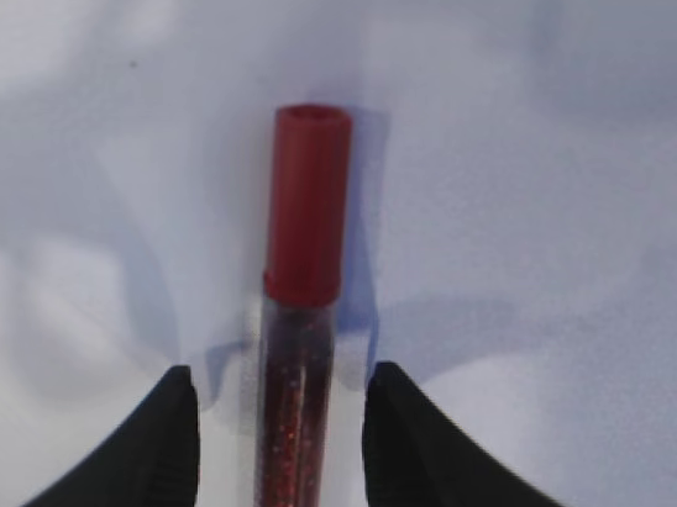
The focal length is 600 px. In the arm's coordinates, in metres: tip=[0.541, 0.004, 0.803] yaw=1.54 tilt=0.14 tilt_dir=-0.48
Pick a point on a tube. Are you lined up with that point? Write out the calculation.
Tube: pixel (297, 402)
Where the gripper would land: (278, 382)
Error right in the picture ≈ 0.004 m
Error up in the picture ≈ 0.000 m
Picture right, in the arm's axes = (cos(yaw), sin(yaw)) = (cos(1.54), sin(1.54)) = (0.031, 1.000)
Picture up, in the arm's axes = (-sin(yaw), cos(yaw)) = (-1.000, 0.031)
Move = error right × picture right + error up × picture up = 0.004 × (0.031, 1.000) + 0.000 × (-1.000, 0.031) = (0.000, 0.004) m
Goal = tip + move = (0.541, 0.004) + (0.000, 0.004) = (0.541, 0.008) m
Length of the move = √(0.000² + 0.004²) = 0.004 m
Lined up (within 0.02 m)? 0.004 < 0.02, so yes
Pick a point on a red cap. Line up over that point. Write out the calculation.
Red cap: pixel (306, 204)
Where the gripper would land: (278, 382)
Error right in the picture ≈ 0.005 m
Error up in the picture ≈ 0.041 m
Picture right, in the arm's axes = (cos(yaw), sin(yaw)) = (cos(1.54), sin(1.54)) = (0.031, 1.000)
Picture up, in the arm's axes = (-sin(yaw), cos(yaw)) = (-1.000, 0.031)
Move = error right × picture right + error up × picture up = 0.005 × (0.031, 1.000) + 0.041 × (-1.000, 0.031) = (-0.041, 0.006) m
Goal = tip + move = (0.541, 0.004) + (-0.041, 0.006) = (0.500, 0.010) m
Length of the move = √((-0.041)² + 0.006²) = 0.041 m
Already lined up (within 0.02 m)? 0.041 ≥ 0.02, so no
